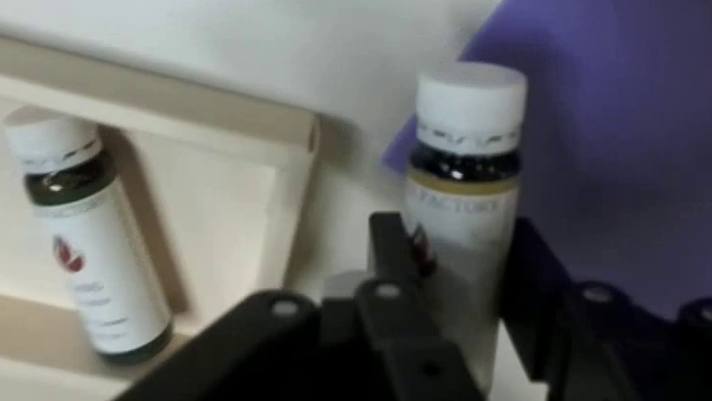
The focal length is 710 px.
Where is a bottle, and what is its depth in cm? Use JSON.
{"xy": [73, 185], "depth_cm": 18.2}
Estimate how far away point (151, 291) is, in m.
0.204
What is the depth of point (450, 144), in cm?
14.6
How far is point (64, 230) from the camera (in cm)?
18.6
